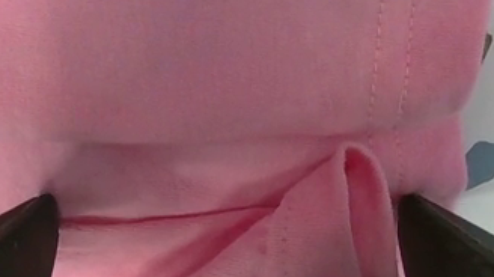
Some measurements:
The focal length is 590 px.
What's the left-right separation from the fingertips to the pinched pink cloth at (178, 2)? Roughly is fine.
left: 0.01 metres
How far back from the lens is the pinched pink cloth?
Options: 0.12 metres | 0.20 metres
0.12 metres
